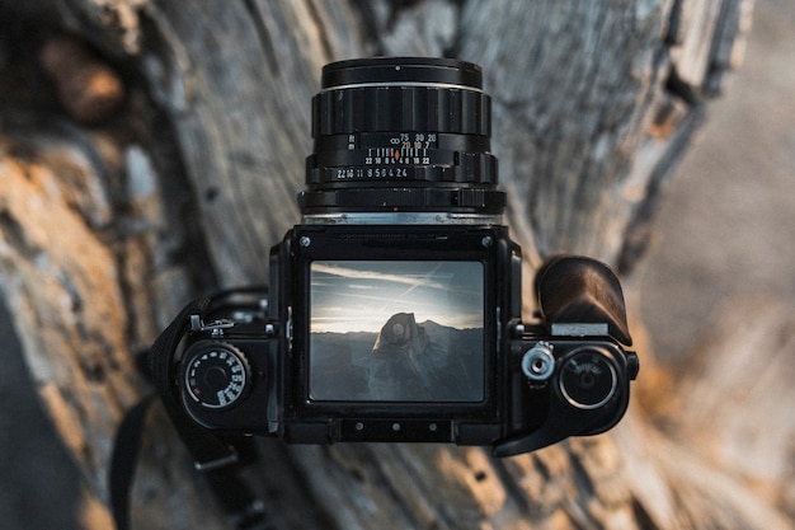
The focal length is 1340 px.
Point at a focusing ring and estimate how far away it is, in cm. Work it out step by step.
Pixel: (401, 111)
Edges: (313, 109), (490, 111)
Span in pixels = √((490 − 313)² + (111 − 109)²) = 177 px
Actual span ≈ 7.4 cm
Distance = focal length × actual span ÷ span in pixels = 1340 × 7.4 ÷ 177 = 56.0 cm
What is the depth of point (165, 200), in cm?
71.3
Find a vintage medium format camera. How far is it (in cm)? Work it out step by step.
Pixel: (403, 291)
Edges: (186, 310), (624, 306)
Span in pixels = √((624 − 186)² + (310 − 306)²) = 438 px
Actual span ≈ 18.0 cm
Distance = focal length × actual span ÷ span in pixels = 1340 × 18.0 ÷ 438 = 55.1 cm
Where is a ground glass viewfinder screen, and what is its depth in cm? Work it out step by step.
Pixel: (396, 331)
Edges: (310, 331), (483, 332)
Span in pixels = √((483 − 310)² + (332 − 331)²) = 173 px
Actual span ≈ 7.1 cm
Distance = focal length × actual span ÷ span in pixels = 1340 × 7.1 ÷ 173 = 55.0 cm
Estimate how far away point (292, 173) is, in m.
0.69
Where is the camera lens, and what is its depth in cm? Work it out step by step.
Pixel: (401, 139)
Edges: (315, 139), (488, 139)
Span in pixels = 488 − 315 = 173 px
Actual span ≈ 7.2 cm
Distance = focal length × actual span ÷ span in pixels = 1340 × 7.2 ÷ 173 = 55.8 cm
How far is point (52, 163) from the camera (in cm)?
68.4
